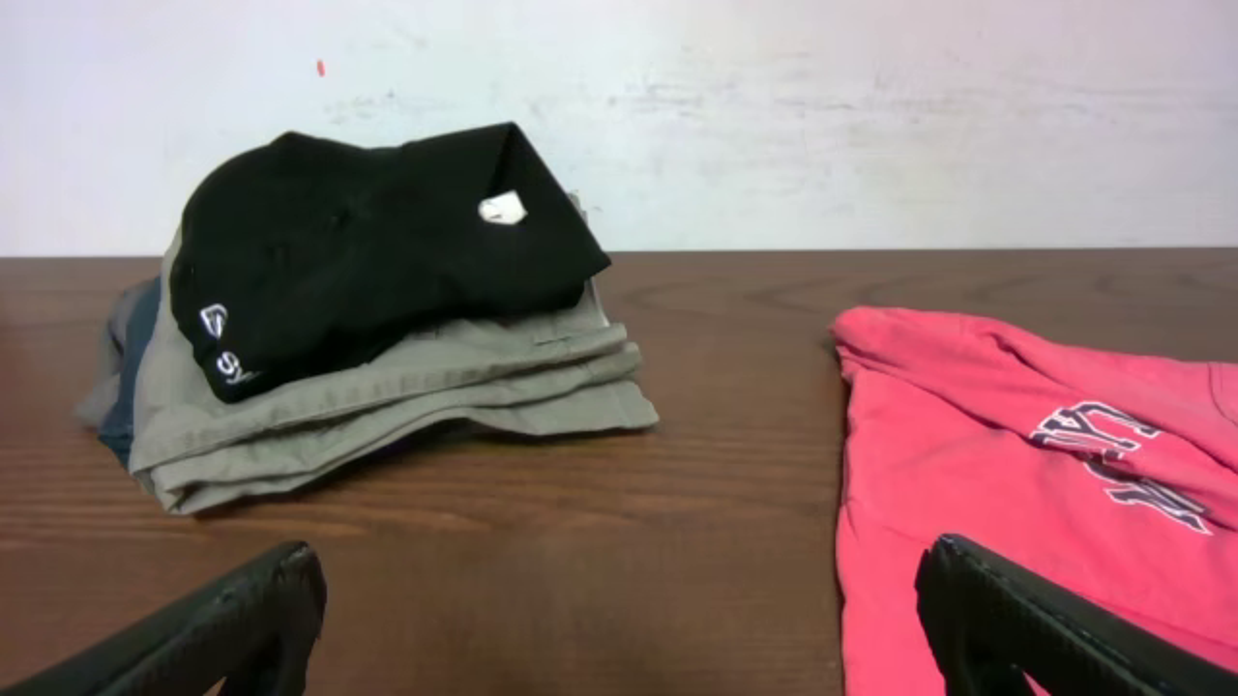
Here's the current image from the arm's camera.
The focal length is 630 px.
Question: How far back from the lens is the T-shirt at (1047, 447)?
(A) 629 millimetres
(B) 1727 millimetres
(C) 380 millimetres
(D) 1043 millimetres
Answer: C

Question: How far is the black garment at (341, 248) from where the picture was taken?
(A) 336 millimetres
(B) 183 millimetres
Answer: A

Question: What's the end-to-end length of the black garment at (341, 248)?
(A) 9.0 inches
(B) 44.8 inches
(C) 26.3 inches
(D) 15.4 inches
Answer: A

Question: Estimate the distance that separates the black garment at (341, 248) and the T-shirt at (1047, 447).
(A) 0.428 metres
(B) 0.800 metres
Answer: A

